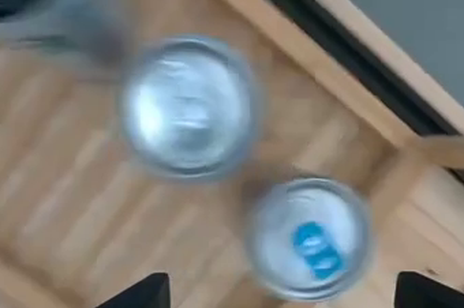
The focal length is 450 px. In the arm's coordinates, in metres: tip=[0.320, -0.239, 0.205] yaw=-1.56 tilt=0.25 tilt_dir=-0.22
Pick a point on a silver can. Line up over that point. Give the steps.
Silver can: at (190, 91)
Spot straight below the gripper: (261, 237)
Offset right in the picture ≈ -0.028 m
Offset up in the picture ≈ 0.058 m
Picture right, in the arm's axes = (cos(yaw), sin(yaw)) = (cos(-1.56), sin(-1.56)) = (0.011, -1.000)
Picture up, in the arm's axes = (-sin(yaw), cos(yaw)) = (1.000, 0.011)
Move = offset right × picture right + offset up × picture up = -0.028 × (0.011, -1.000) + 0.058 × (1.000, 0.011) = (0.058, 0.029) m
Target = tip + move = (0.320, -0.239) + (0.058, 0.029) = (0.378, -0.210) m
Distance to move = √(0.058² + 0.029²) = 0.065 m
Already lined up (within 0.02 m)? 0.065 ≥ 0.02, so no
